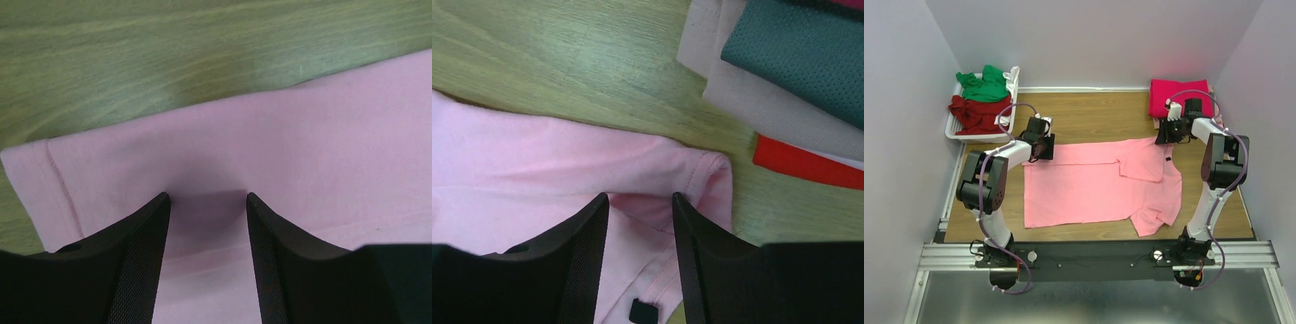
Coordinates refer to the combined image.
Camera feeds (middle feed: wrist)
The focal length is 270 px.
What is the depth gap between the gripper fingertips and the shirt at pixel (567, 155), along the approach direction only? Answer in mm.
27

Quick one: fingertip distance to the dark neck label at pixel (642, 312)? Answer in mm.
80

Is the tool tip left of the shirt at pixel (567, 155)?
no

